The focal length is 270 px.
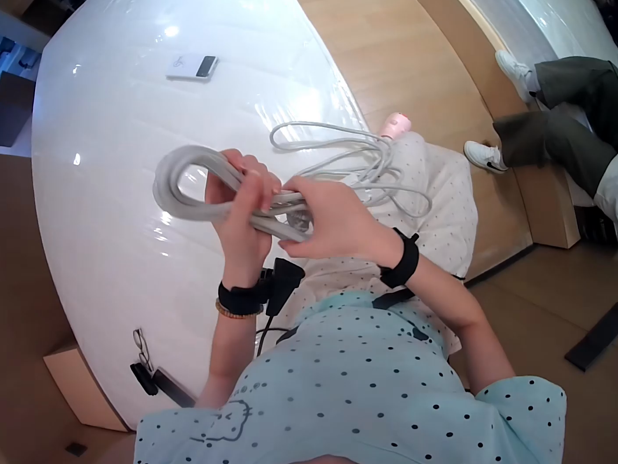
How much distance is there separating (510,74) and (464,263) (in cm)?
80.4

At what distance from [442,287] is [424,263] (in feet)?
0.128

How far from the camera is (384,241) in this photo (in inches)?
11.35

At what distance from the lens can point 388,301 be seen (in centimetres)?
39.5

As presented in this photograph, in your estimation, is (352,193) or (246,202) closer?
(246,202)

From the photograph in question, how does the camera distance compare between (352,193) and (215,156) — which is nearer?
(215,156)

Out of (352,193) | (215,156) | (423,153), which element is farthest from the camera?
(423,153)

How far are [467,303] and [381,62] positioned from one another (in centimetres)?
109.1

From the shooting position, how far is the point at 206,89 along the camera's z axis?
544 mm

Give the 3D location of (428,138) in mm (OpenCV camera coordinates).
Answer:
(478, -376, 957)

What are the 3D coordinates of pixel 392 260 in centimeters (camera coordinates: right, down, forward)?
(9.1, 3.1, 28.4)

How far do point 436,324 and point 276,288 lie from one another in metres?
0.266

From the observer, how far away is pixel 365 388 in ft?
0.640

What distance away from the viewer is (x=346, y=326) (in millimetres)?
302

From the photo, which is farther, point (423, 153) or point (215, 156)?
point (423, 153)

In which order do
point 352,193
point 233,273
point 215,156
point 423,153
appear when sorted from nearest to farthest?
point 215,156 → point 233,273 → point 352,193 → point 423,153

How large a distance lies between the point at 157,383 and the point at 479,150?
1434mm

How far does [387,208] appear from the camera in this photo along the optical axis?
1.599ft

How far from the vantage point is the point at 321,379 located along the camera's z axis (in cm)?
20.6

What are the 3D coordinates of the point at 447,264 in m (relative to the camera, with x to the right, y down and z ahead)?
(0.262, 0.062, 0.463)

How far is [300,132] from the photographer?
52.8 cm

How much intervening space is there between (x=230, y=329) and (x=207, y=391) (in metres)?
0.094

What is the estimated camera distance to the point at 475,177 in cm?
98.9
